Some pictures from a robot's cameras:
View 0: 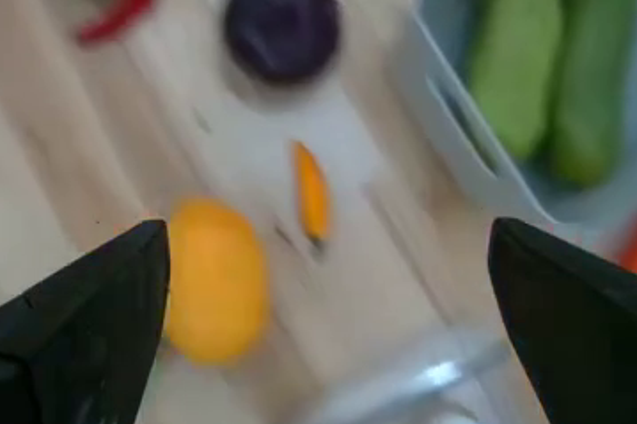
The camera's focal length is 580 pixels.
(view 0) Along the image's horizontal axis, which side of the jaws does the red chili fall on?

left

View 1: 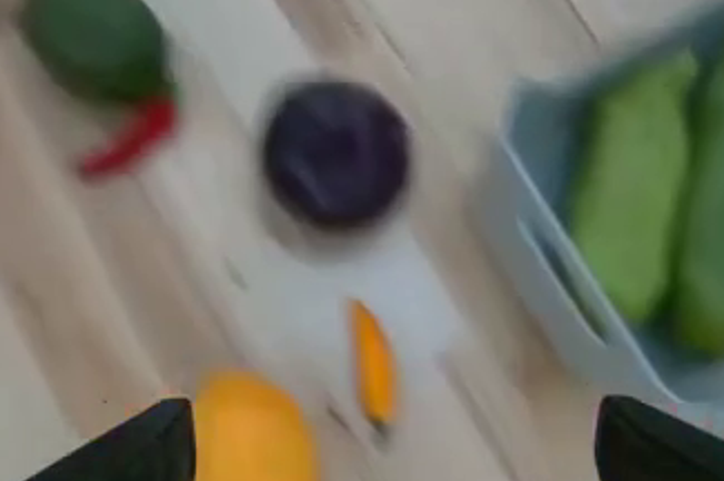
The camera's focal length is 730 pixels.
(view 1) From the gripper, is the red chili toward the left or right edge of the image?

left

